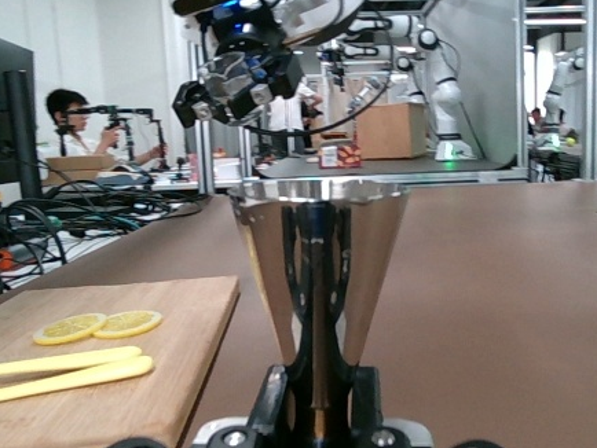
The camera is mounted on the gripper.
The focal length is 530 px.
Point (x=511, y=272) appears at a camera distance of 64 cm.
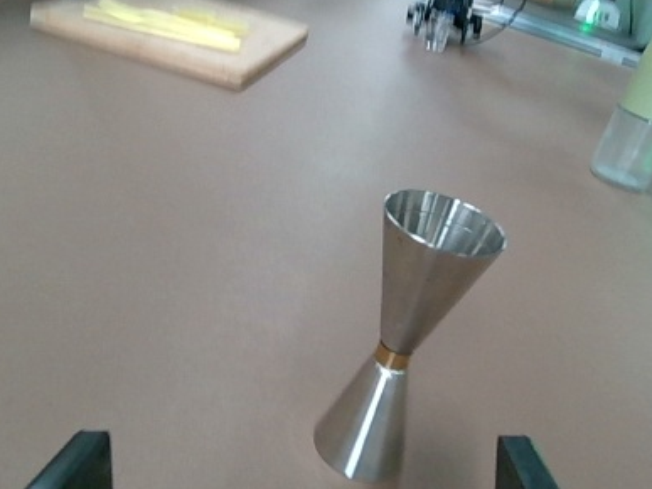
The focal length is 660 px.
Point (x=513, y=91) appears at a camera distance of 105 cm.
